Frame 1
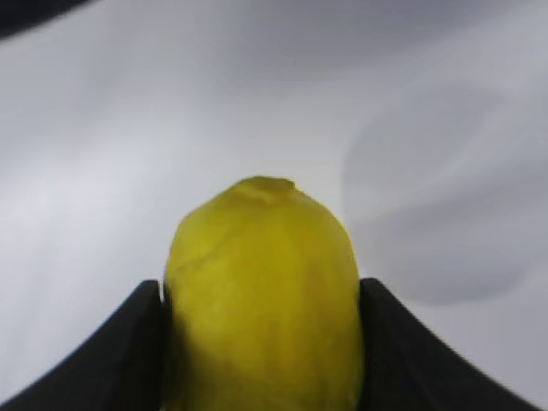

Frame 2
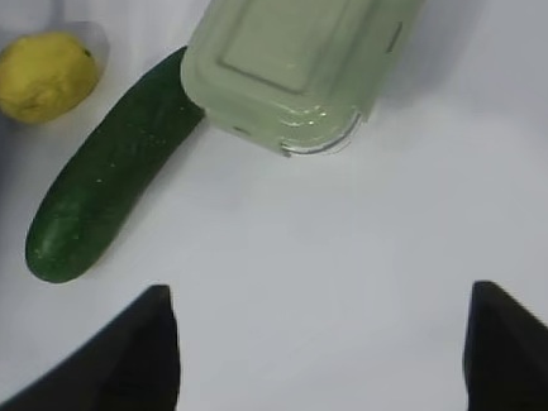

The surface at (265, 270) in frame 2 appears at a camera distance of 35.2 cm.
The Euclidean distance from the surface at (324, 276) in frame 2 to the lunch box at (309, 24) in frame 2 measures 13.3 cm.
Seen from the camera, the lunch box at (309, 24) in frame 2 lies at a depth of 31.0 cm.
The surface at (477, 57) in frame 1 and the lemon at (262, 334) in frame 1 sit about 10.7 cm from each other.
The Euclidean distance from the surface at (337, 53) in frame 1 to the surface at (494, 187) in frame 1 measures 6.3 cm.
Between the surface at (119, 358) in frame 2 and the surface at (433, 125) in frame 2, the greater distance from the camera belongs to the surface at (433, 125) in frame 2.
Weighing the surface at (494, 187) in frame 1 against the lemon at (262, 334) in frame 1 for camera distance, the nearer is the lemon at (262, 334) in frame 1.
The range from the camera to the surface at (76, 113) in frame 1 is 18.4 cm.
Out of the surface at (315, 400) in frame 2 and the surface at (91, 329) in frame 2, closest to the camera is the surface at (315, 400) in frame 2.
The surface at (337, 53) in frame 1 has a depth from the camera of 16.3 cm.
